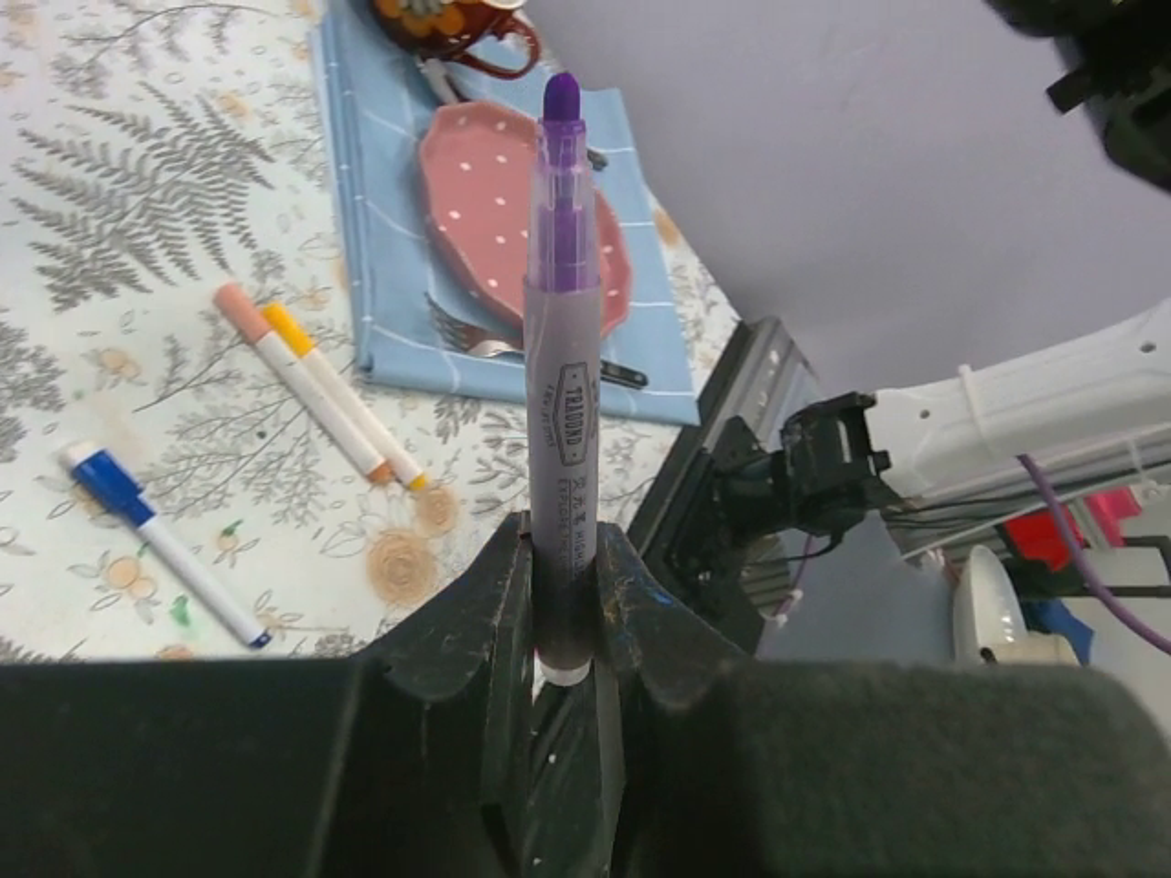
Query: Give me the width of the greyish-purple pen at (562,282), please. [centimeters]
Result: about 1.0 cm
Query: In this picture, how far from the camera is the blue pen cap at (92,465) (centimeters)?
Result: about 28.1 cm
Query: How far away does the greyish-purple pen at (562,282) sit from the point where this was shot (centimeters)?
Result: about 9.3 cm
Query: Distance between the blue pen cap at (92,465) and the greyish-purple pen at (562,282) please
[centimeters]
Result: about 26.8 cm
